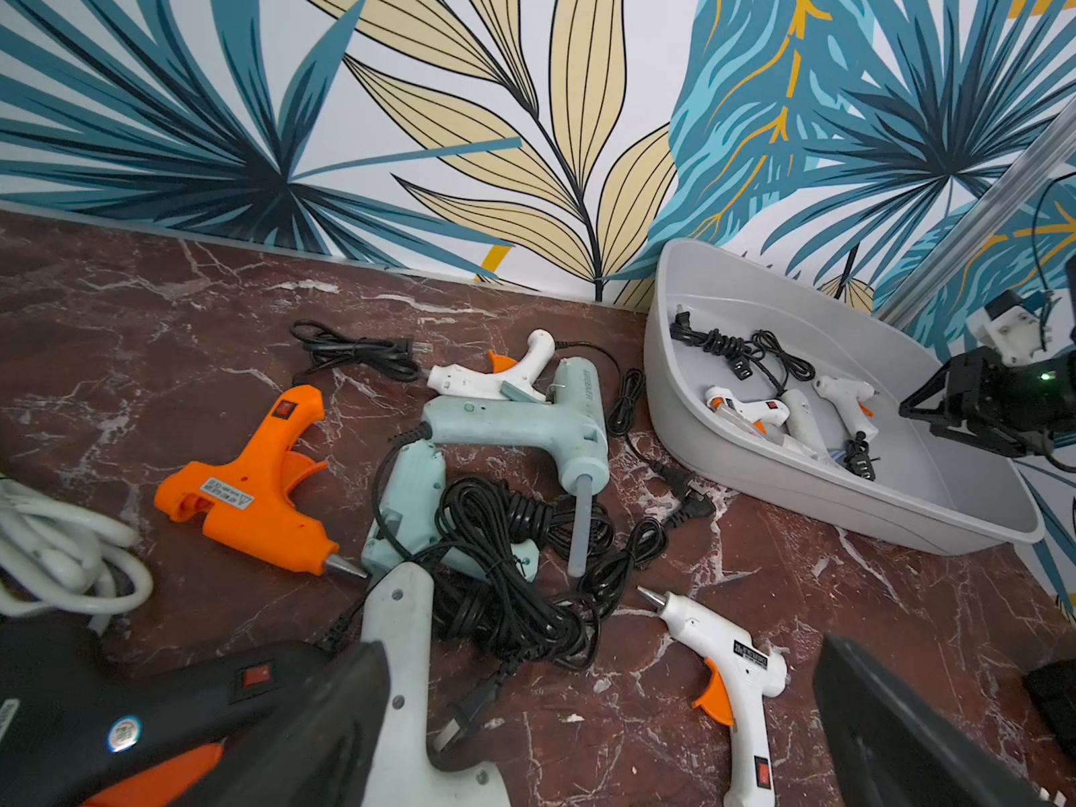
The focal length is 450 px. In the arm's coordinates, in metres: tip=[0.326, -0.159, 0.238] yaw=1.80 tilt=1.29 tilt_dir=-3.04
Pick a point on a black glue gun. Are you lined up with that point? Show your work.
Black glue gun: pixel (96, 706)
Going straight down, the gripper lands at: (445, 791)
Error right in the picture ≈ -0.152 m
Error up in the picture ≈ 0.021 m
Picture right, in the arm's axes = (cos(yaw), sin(yaw)) = (cos(1.80), sin(1.80)) = (-0.227, 0.974)
Picture up, in the arm's axes = (-sin(yaw), cos(yaw)) = (-0.974, -0.227)
Move = error right · picture right + error up · picture up = -0.152 · (-0.227, 0.974) + 0.021 · (-0.974, -0.227) = (0.014, -0.153) m
Target = tip + move = (0.326, -0.159) + (0.014, -0.153) = (0.340, -0.312) m
Distance to move = √(0.014² + (-0.153)²) = 0.154 m
Lined up (within 0.02 m)? 0.154 ≥ 0.02, so no
